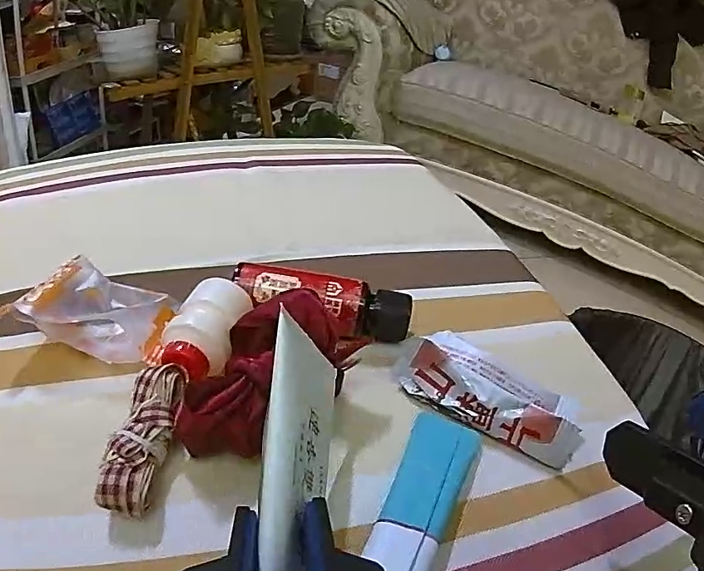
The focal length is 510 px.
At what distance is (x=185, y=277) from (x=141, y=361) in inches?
2.24

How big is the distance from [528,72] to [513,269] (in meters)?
1.881

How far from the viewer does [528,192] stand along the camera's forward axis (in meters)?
1.528

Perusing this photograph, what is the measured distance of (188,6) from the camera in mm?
1002

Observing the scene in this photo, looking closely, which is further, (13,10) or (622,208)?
(622,208)

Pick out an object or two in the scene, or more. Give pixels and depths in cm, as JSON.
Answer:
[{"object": "pale green tube", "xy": [296, 435], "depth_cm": 12.5}]

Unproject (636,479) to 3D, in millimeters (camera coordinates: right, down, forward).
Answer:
(83, 49, 122)

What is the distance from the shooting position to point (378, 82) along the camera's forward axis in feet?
5.054

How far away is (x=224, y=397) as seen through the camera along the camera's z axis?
5.75 inches

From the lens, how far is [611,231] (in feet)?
4.792

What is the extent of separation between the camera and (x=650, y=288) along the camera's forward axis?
158.0cm

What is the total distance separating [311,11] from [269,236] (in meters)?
1.556

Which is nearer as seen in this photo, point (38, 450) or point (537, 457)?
point (38, 450)

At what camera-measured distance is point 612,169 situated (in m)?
1.343

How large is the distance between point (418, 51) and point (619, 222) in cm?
83.2

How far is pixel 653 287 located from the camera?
5.241 ft

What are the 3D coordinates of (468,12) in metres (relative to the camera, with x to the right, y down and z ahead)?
(0.500, -1.137, 1.851)

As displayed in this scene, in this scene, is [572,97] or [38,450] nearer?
[38,450]
